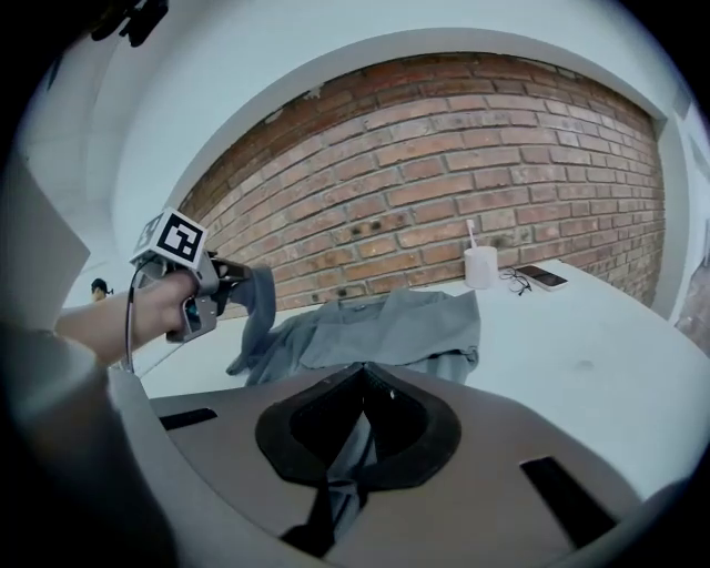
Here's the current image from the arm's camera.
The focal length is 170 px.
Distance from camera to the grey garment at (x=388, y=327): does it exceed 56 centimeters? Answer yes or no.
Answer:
no
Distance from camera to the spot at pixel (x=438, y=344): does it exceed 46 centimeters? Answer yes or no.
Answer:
no
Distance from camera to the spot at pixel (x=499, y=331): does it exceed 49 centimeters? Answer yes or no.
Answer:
no
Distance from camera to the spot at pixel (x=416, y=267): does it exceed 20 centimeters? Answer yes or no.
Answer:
yes
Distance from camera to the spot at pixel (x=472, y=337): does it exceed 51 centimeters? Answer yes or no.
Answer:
no
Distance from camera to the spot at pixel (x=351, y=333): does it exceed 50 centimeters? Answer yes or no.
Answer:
no
